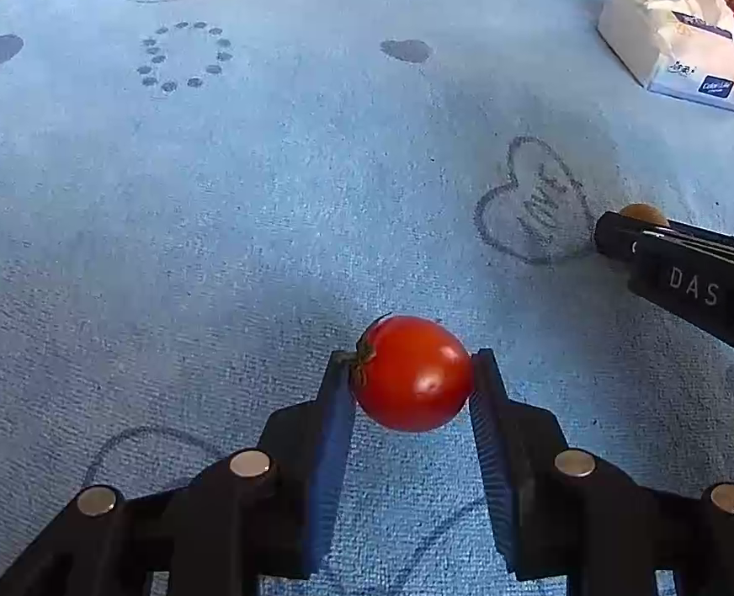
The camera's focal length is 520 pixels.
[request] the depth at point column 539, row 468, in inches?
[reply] roughly 3in
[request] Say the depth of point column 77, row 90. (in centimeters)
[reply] roughly 19cm
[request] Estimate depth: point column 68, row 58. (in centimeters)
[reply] roughly 20cm
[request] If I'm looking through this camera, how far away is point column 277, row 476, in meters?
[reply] roughly 0.08m
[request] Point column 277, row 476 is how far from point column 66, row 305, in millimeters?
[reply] roughly 111mm
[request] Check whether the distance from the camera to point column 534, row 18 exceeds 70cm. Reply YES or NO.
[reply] NO
